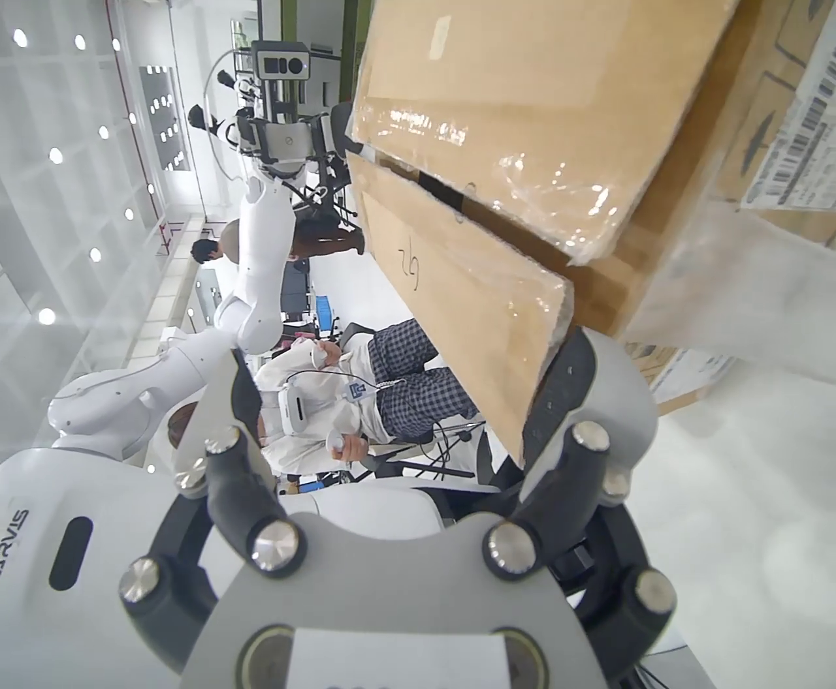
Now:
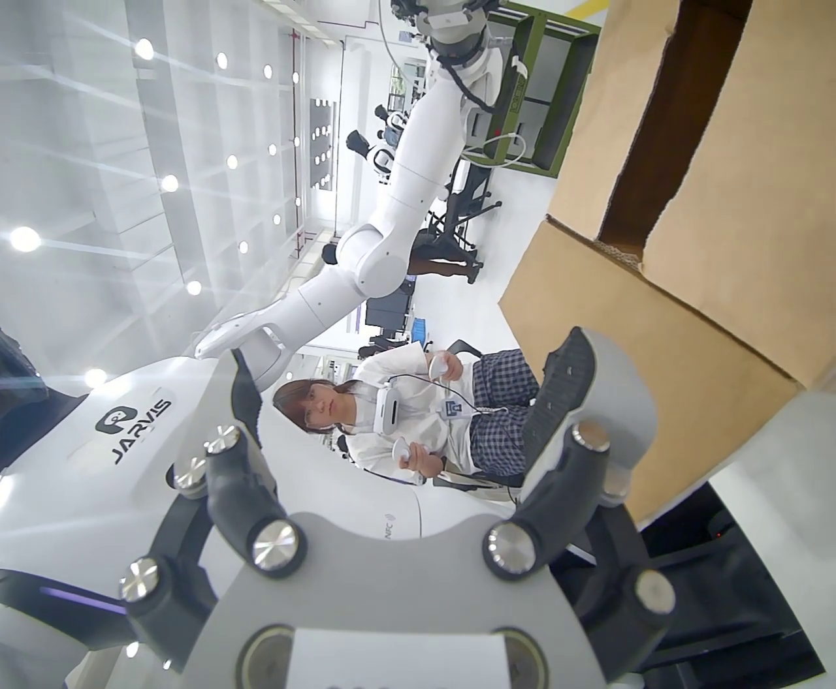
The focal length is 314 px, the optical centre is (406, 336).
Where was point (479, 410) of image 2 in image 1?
[380, 386]
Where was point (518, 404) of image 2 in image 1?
[414, 372]
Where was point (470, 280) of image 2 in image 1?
[359, 251]
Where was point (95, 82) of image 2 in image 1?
out of view
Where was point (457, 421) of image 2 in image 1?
[364, 400]
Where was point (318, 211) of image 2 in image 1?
[179, 196]
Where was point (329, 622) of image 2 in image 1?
on the gripper
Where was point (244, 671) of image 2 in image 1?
on the gripper
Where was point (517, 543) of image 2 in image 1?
on the gripper
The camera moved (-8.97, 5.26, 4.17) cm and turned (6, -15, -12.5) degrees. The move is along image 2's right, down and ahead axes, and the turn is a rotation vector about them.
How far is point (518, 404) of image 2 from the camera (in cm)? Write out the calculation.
In image 1: (414, 372)
Lens distortion: small
With the camera's turn undone = (414, 372) rotated by (-6, 15, 12.5) degrees = (487, 418)
Parallax in x = 487 - 518 = -31 px
Pixels from centre = 487 - 406 = 81 px
Depth = (focal length · move right - pixels from centre · move ahead) / parallax = (314 · (-8.97) - 81 · 4.17) / (-31) = (-2816.58 - 337.77) / (-31) = -3154.35 / (-31) = 101.8 cm
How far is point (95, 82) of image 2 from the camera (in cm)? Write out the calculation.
In image 1: out of view, so can't triangulate
Depth ≈ 247.8 cm
